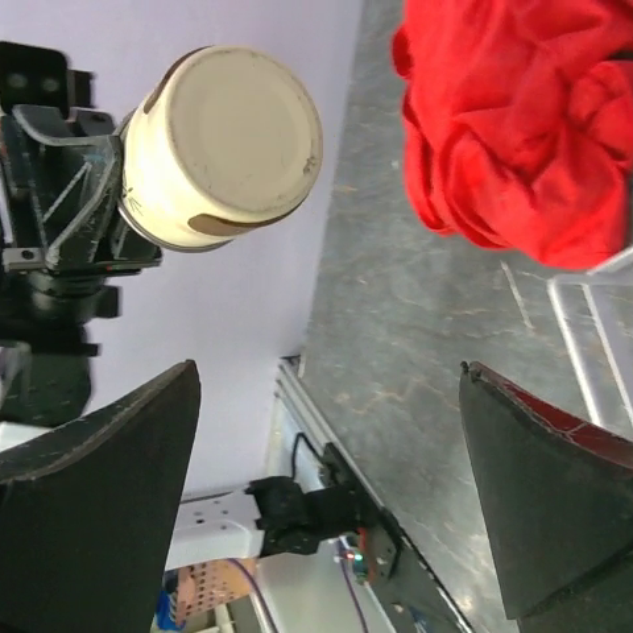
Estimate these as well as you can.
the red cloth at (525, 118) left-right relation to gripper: right
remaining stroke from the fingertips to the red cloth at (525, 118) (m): 0.25
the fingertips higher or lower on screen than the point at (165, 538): higher
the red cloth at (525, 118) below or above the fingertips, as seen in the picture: above
